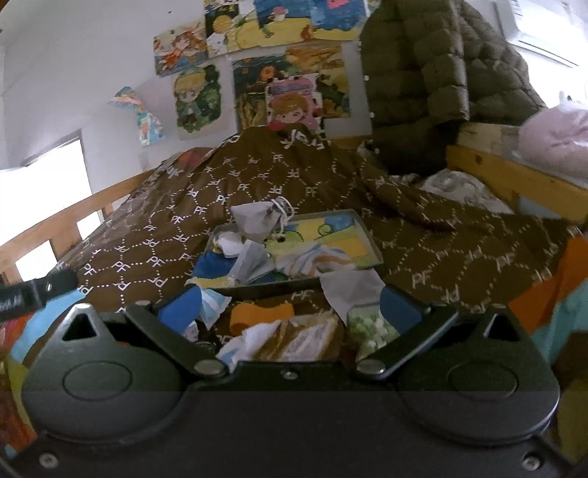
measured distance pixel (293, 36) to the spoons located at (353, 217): Spoons not found.
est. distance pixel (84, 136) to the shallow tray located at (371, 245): 180.4 cm.
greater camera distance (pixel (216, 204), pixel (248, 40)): Pixel (248, 40).
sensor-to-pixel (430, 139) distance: 68.7 cm.
